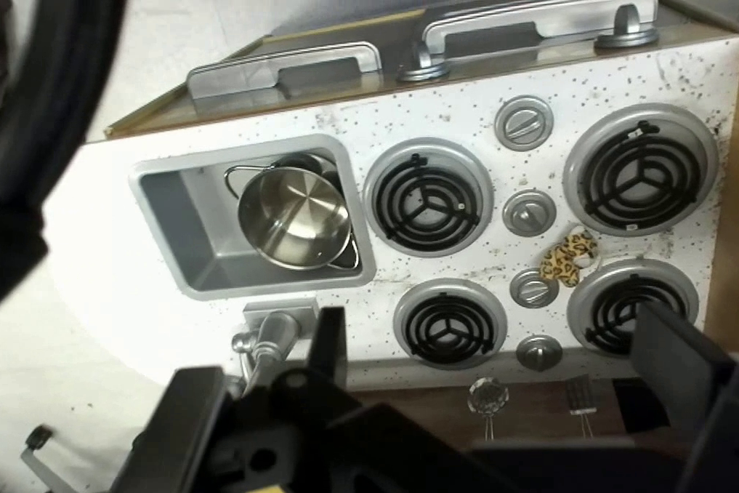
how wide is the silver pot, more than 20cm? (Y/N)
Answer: N
